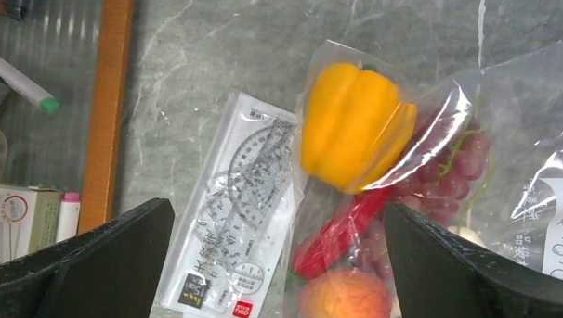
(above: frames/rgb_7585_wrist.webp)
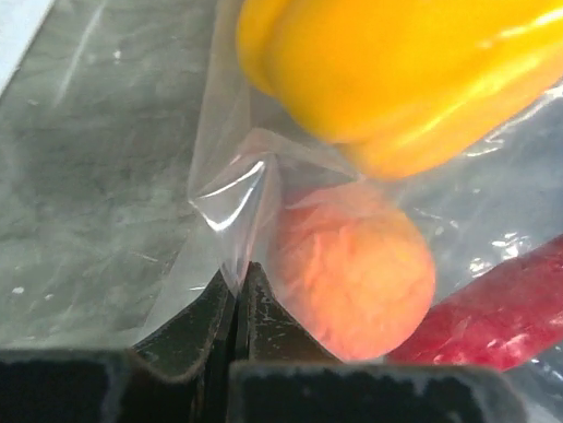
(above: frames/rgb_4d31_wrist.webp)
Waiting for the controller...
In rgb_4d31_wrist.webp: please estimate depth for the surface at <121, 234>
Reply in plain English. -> 17.7 cm.
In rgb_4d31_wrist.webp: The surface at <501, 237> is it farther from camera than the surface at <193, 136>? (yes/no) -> Yes
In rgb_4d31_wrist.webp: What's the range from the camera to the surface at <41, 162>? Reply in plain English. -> I'd estimate 14.9 cm.
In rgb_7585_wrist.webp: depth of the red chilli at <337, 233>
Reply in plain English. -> Its depth is about 29.0 cm.
